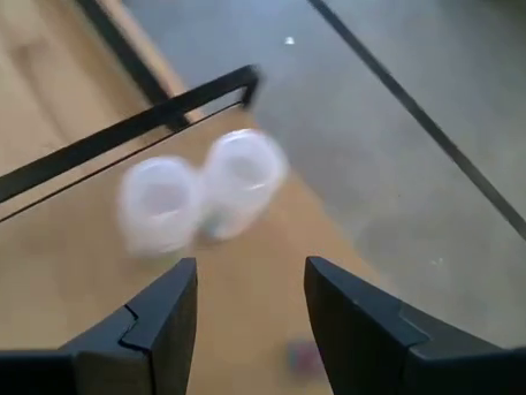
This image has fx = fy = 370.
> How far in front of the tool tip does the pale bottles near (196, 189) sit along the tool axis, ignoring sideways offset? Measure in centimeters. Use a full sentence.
The along-axis distance from the fingertips to the pale bottles near (196, 189) works out to 4.3 cm.
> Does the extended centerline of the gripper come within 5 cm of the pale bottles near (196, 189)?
yes
